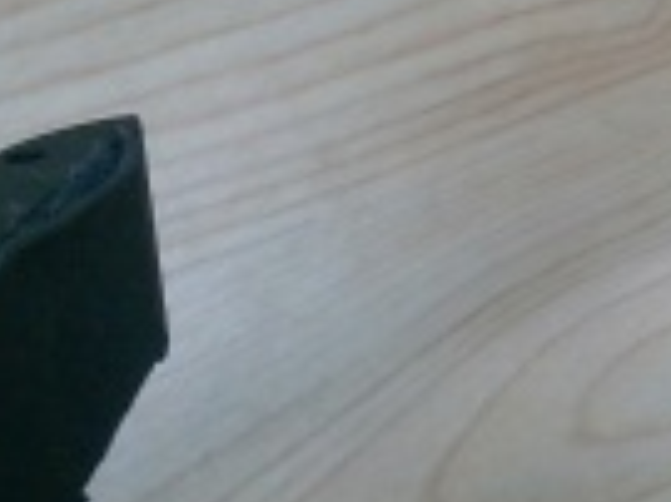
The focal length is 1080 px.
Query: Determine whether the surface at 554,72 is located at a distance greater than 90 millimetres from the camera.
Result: yes
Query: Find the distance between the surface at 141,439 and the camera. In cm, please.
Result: about 14.3 centimetres
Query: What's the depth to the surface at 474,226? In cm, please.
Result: about 15.6 centimetres
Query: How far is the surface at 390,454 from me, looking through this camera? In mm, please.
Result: about 141 millimetres
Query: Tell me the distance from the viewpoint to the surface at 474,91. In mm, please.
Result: about 167 millimetres
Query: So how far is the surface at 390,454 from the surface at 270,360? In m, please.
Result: about 0.020 metres
